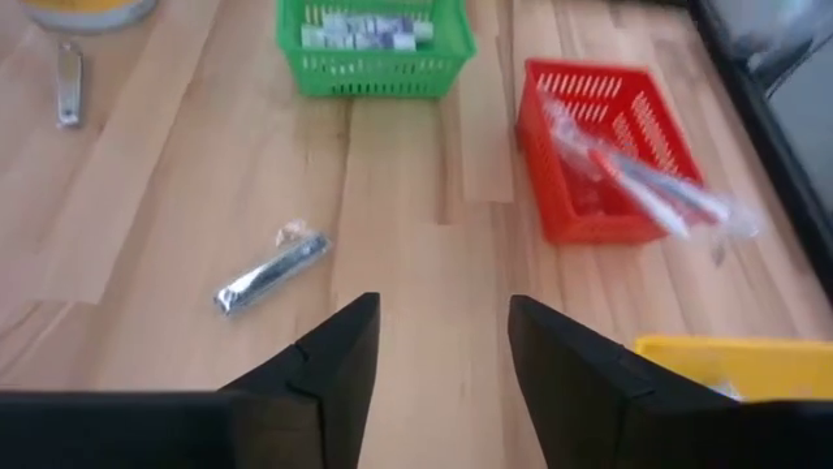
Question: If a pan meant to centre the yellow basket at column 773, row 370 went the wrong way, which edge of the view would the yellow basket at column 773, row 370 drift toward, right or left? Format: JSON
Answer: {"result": "right"}

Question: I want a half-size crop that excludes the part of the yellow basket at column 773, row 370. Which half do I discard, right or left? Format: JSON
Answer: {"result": "right"}

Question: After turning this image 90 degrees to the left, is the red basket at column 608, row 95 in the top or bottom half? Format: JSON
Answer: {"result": "top"}

